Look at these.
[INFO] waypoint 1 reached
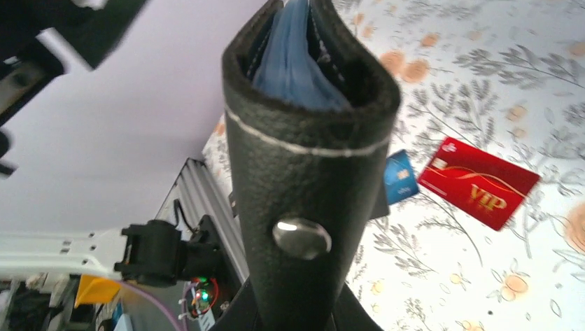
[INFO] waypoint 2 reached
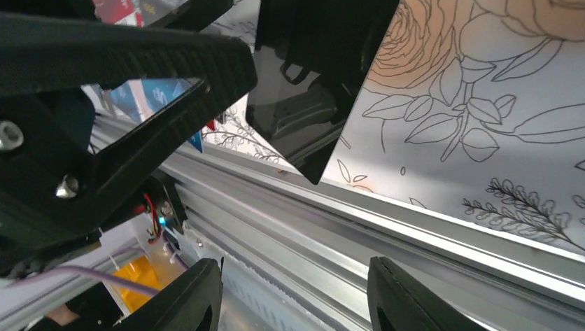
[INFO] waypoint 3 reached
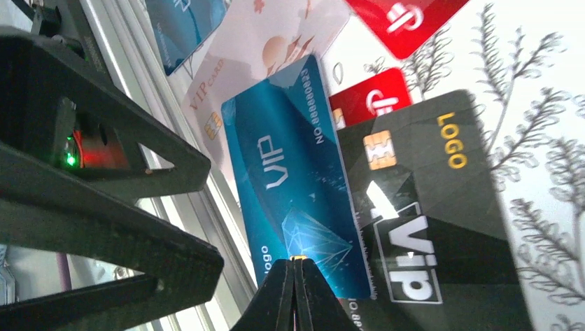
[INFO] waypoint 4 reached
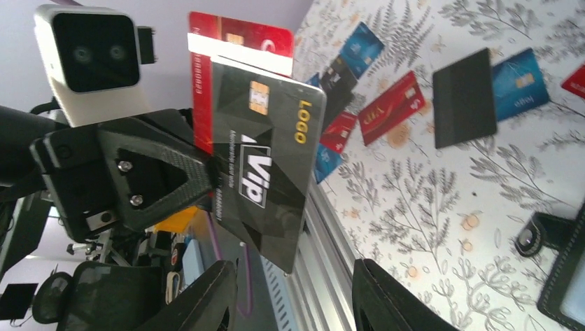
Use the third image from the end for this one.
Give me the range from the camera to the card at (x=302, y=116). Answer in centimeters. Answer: ~12.8 centimetres
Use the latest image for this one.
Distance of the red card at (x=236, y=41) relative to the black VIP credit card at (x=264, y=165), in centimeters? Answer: ~4.7 centimetres
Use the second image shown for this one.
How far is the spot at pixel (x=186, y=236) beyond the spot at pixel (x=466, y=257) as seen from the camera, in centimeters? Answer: ~22.2 centimetres
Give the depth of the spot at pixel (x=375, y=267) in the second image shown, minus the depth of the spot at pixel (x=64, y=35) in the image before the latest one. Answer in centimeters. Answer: -12.2 centimetres
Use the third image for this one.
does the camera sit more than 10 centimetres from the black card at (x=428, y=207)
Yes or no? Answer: no
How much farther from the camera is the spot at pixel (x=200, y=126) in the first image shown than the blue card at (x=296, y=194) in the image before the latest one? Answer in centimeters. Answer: 58.9 centimetres
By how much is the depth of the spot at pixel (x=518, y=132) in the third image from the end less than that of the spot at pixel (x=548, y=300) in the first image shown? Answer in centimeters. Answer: 13.2 centimetres
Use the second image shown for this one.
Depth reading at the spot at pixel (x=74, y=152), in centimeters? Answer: ~8.9 centimetres
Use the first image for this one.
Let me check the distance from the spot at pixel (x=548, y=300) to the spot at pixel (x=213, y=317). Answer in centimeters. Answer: ~41.8 centimetres
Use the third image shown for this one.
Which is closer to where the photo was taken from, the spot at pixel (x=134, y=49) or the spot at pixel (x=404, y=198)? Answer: the spot at pixel (x=404, y=198)
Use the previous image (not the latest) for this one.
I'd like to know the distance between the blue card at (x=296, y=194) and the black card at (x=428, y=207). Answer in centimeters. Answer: ~4.7 centimetres
